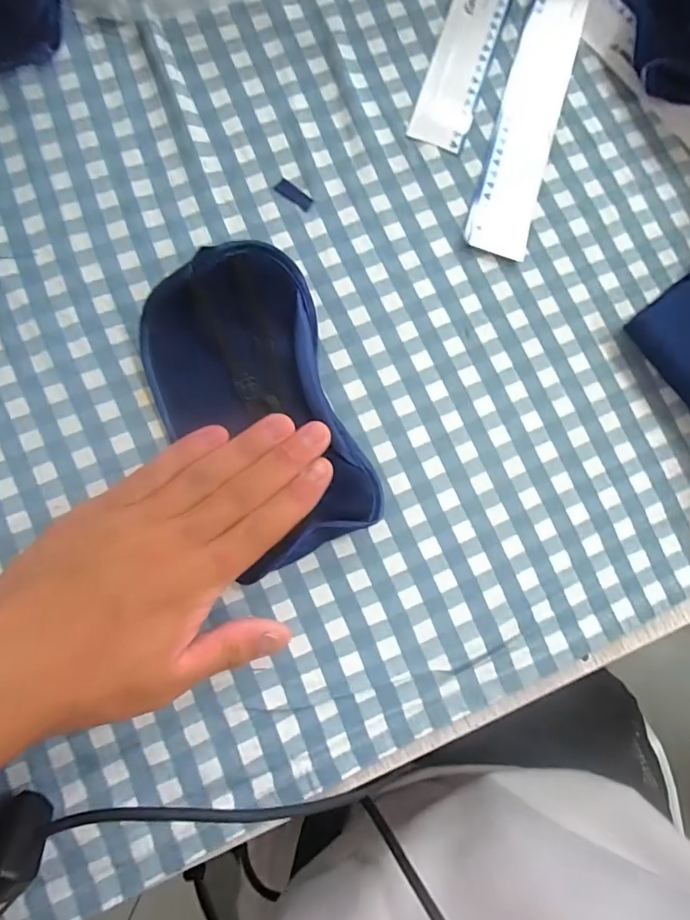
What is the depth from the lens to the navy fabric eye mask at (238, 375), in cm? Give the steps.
Edges: (199, 250), (311, 553)
Real size across the view ≈ 16.2 cm
Size in pixels = √((311 - 199)² + (553 - 250)²) = 323 px
Focal length ≈ 490 px
Depth = focal length · real size / size in pixels = 490 · 16.2 / 323 = 24.6 cm
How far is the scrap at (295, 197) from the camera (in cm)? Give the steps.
Edges: (277, 183), (311, 207)
Real size across the view ≈ 2.4 cm
Size in pixels = √((311 - 277)² + (207 - 183)²) = 42 px
Depth = focal length · real size / size in pixels = 490 · 2.4 / 42 = 28.0 cm
